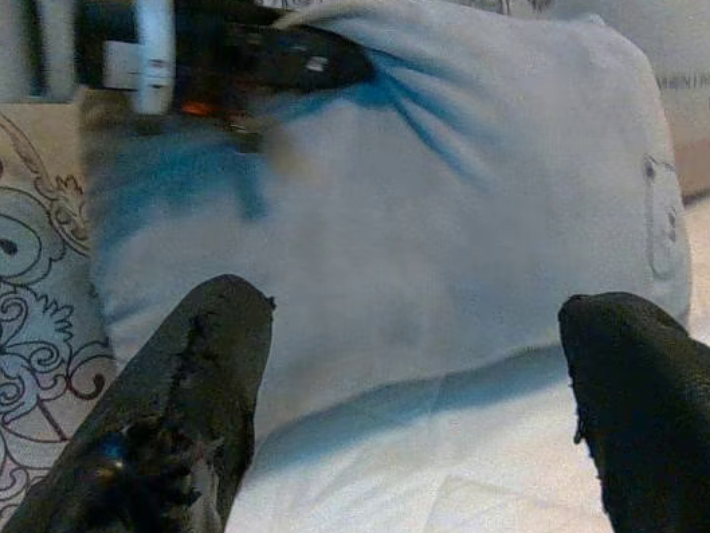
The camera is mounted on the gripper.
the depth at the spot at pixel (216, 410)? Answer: About 0.072 m
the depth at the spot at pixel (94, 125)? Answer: About 0.274 m
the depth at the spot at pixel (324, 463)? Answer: About 0.317 m
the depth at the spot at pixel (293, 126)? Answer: About 0.276 m
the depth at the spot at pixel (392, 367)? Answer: About 0.308 m
